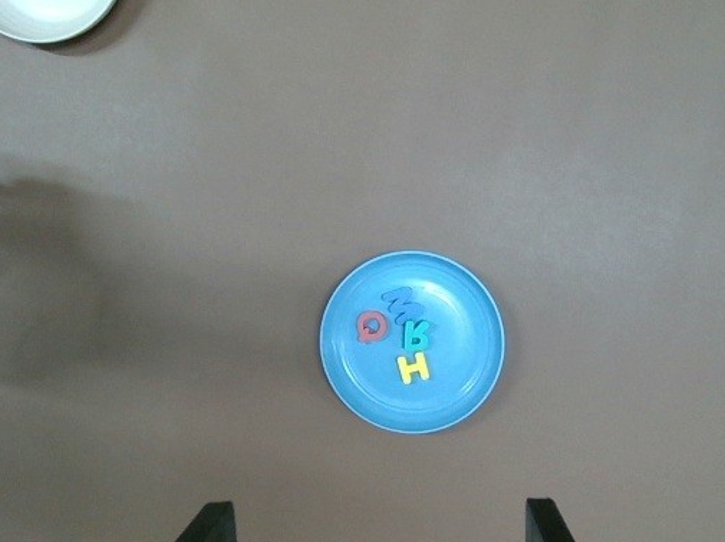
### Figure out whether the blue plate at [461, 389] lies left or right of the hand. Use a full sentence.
In the photo, the blue plate is found to the right of the gripper.

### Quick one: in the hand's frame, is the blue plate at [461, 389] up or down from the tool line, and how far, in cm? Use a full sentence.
The up/down offset of the blue plate at [461, 389] from the tool axis, in the gripper's own frame, is 7.8 cm down.

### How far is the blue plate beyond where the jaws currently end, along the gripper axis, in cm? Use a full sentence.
The approach-axis offset between the TCP and the blue plate is 43.8 cm.

